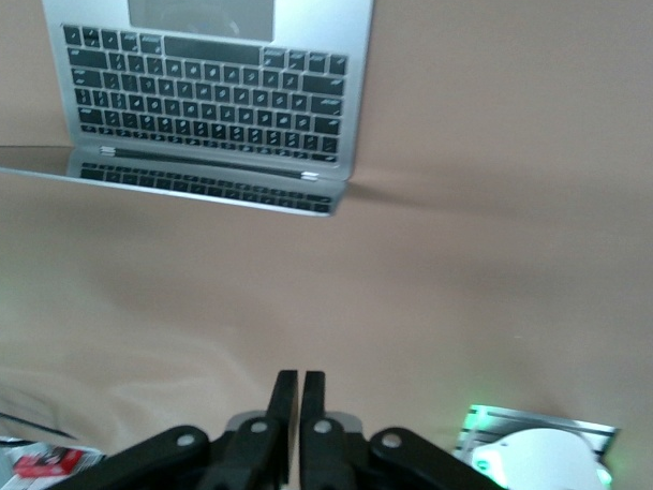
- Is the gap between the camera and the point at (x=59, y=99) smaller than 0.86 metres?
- Yes
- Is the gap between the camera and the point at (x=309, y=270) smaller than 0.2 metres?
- No
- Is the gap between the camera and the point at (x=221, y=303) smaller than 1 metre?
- Yes
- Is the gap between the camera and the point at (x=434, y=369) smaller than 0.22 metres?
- No
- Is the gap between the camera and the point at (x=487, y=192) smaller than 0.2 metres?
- No
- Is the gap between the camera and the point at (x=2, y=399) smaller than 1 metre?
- Yes
